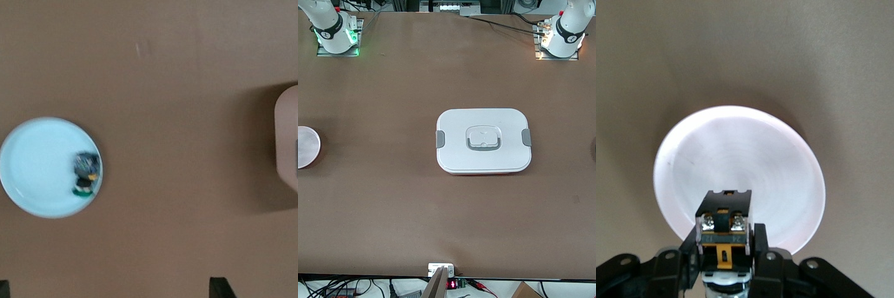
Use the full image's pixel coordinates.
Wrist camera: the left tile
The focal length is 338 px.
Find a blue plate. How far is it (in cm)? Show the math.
Location: (48, 167)
Opposite edges: (50, 117), (50, 218)
Span in the image = 218 - 117 = 101 px
True span ≈ 18.9 cm
Distance = focal length * true span / span in the image = 338 * 18.9 / 101 = 63.2 cm
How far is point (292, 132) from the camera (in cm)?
52.8
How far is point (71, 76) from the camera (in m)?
0.592
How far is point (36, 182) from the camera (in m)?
0.631
